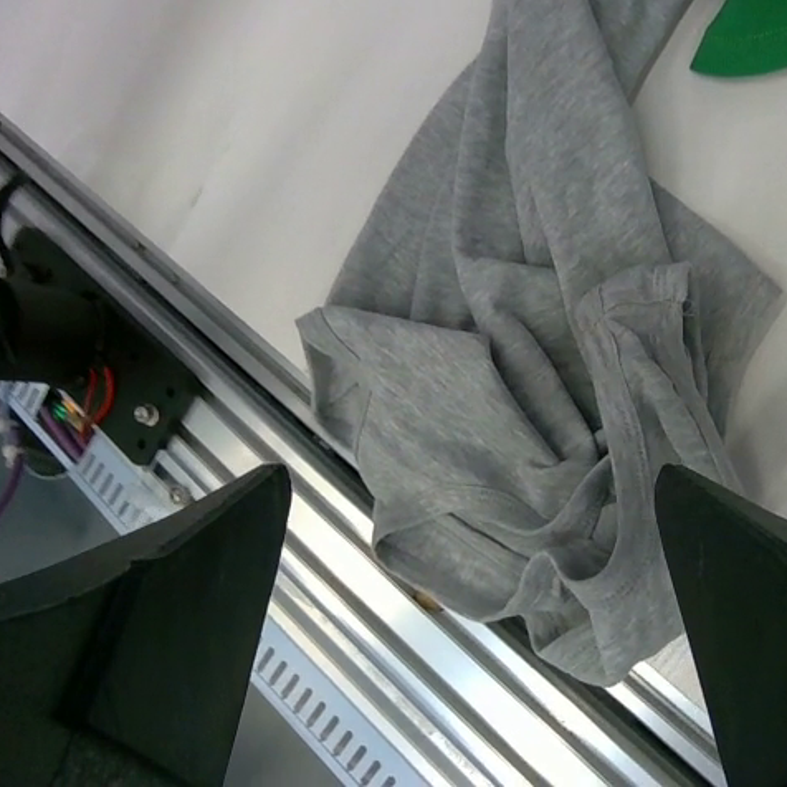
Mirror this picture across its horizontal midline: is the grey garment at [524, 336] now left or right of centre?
right
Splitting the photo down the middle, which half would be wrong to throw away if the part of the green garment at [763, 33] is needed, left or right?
right
